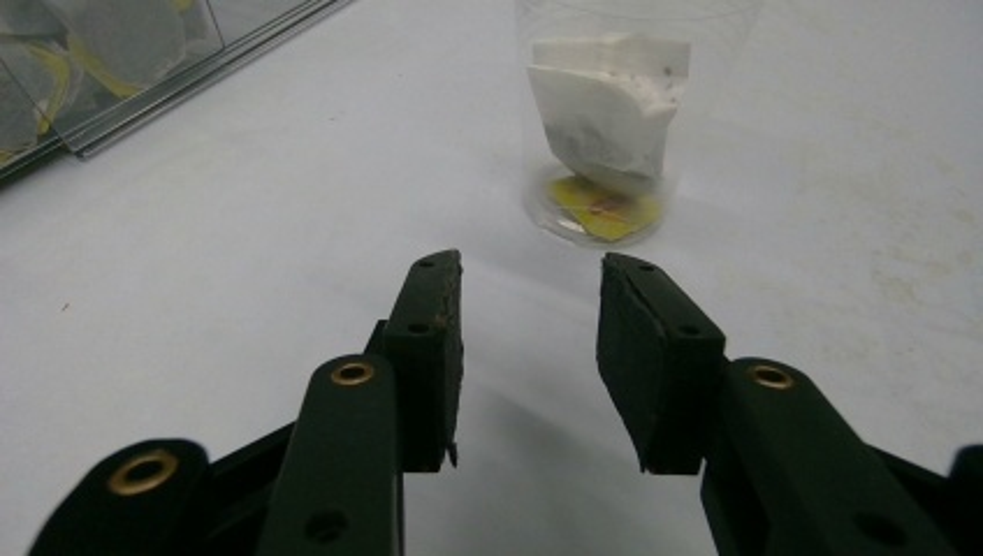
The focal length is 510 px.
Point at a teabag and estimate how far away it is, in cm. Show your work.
Location: (608, 79)
Opposite edges: (532, 88), (669, 122)
Size in pixels = sqrt((669 - 532)**2 + (122 - 88)**2) = 141 px
Actual size ~ 3.8 cm
Distance from the camera = focal length * actual size / size in pixels = 510 * 3.8 / 141 = 13.7 cm
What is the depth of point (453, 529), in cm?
11.0
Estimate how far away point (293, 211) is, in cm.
17.5
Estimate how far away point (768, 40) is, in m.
0.255
